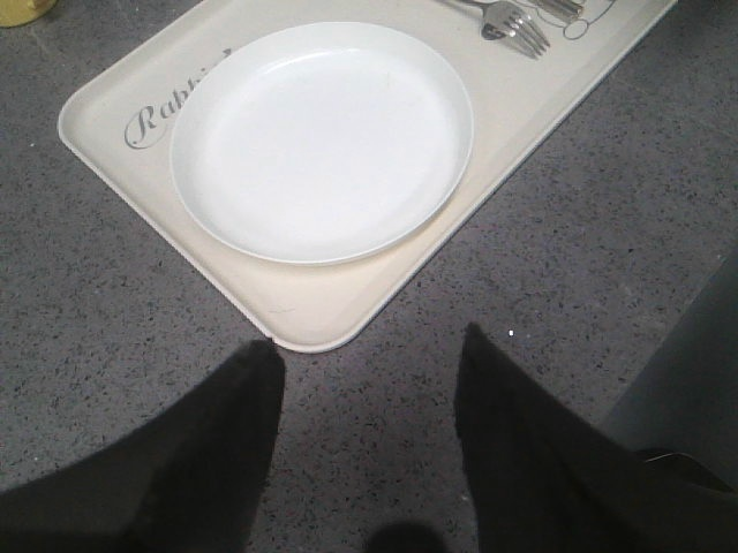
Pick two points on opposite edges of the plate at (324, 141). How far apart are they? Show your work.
Physical span ≈ 18.4 cm
Opposite edges: (172, 143), (472, 143)
Apparent span = 472 − 172 = 300 px
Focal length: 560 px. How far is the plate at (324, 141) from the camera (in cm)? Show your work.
Depth = focal length × physical span ÷ apparent span = 560 × 18.4 ÷ 300 = 34.3 cm
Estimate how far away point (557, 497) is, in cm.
7.5
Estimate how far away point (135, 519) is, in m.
0.061
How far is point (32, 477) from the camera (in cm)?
28.0
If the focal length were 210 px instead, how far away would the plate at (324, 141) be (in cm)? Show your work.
Depth = focal length × physical span ÷ apparent span = 210 × 18.4 ÷ 300 = 12.9 cm
